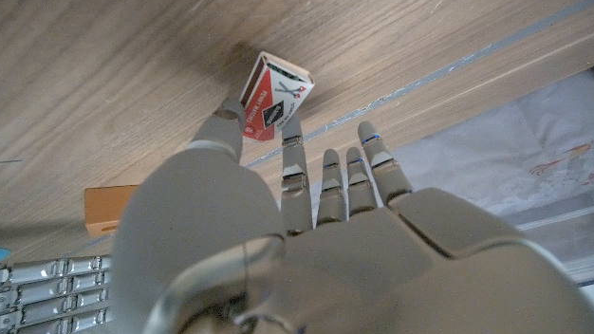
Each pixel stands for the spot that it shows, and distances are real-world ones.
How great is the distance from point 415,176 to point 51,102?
53.2 cm

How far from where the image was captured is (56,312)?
0.233m

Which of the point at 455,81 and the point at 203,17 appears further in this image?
the point at 455,81

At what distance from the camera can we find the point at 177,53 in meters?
0.127

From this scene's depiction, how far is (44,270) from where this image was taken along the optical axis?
0.230 metres

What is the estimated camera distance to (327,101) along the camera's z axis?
0.224 metres

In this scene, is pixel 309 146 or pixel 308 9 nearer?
pixel 308 9

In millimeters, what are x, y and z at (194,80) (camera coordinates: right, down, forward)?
(-71, -56, 148)

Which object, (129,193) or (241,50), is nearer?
(241,50)

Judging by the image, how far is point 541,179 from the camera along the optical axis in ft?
1.320

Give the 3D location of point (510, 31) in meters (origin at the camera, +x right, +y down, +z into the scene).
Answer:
(0.216, -0.125, 0.219)

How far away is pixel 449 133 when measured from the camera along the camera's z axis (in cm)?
46.5

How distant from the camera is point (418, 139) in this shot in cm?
47.4

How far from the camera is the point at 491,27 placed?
202mm

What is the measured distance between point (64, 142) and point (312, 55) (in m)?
0.199

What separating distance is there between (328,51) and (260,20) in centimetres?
6.0

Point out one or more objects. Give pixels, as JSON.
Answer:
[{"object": "red-and-white match box", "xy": [275, 95]}]
